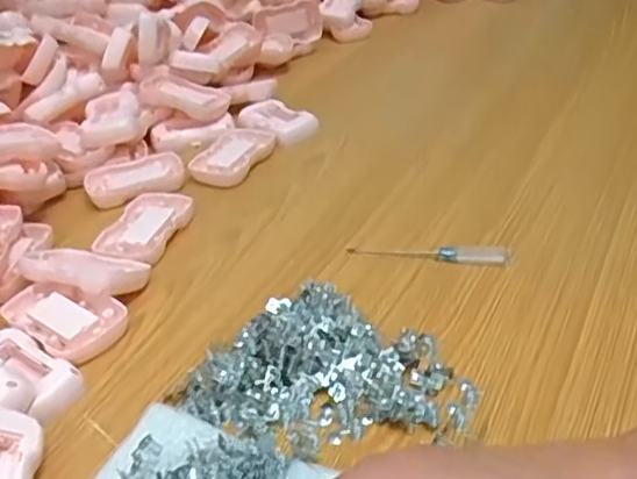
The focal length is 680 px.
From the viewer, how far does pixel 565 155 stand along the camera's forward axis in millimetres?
1496

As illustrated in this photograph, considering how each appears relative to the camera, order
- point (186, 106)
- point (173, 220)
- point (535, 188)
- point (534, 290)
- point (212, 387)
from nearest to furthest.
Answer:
point (212, 387)
point (534, 290)
point (173, 220)
point (186, 106)
point (535, 188)

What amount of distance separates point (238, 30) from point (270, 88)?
140 mm

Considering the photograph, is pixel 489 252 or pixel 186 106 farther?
pixel 186 106

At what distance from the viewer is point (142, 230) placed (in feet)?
1.811

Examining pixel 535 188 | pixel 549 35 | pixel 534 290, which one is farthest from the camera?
pixel 535 188

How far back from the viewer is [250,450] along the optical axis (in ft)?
1.148

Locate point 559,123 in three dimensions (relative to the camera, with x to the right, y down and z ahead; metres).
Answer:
(0.503, -0.241, 1.409)

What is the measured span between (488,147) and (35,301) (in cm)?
109.5

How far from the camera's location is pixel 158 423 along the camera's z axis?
383mm

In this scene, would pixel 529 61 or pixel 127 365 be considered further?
pixel 529 61

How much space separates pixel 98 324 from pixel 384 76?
2.670 ft

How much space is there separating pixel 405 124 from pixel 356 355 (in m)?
0.912

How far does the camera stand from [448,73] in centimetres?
119.0

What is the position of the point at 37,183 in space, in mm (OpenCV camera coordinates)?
(-243, -49, 585)

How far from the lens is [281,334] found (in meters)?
0.427

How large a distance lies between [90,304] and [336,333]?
7.33 inches

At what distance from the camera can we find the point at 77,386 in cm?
41.8

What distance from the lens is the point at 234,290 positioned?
0.504 m

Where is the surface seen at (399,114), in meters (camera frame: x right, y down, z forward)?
(0.148, -0.229, 1.235)

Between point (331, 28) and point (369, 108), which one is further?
point (369, 108)

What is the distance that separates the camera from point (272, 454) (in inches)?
13.85

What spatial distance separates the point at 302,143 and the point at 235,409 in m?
0.357
